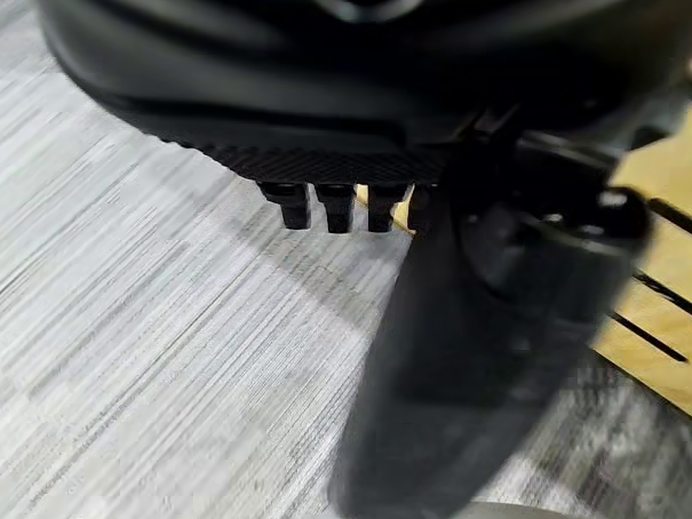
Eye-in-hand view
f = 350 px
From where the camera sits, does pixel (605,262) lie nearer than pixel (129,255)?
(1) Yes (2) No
1

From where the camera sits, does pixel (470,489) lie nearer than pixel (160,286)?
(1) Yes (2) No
1

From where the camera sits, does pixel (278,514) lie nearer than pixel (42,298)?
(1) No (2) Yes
2

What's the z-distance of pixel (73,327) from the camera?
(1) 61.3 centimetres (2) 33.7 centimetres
1

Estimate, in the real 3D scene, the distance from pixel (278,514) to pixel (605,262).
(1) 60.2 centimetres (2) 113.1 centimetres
1

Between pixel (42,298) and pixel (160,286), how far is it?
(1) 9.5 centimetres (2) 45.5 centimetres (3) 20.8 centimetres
3

